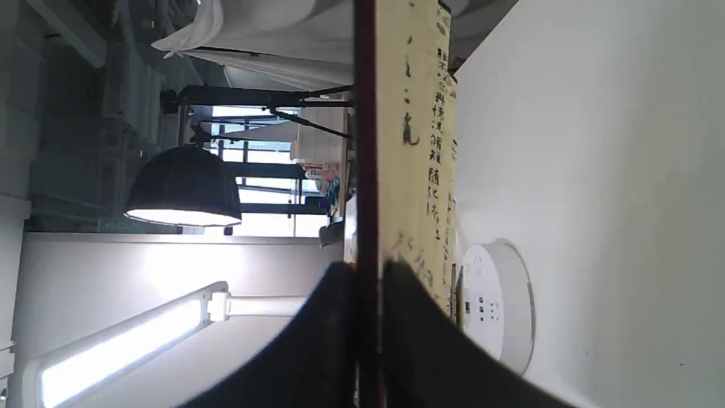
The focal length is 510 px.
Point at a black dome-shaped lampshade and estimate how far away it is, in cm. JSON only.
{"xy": [183, 187], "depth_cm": 340.9}
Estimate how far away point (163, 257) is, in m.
3.585
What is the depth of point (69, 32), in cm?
427.3
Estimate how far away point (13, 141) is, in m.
3.701
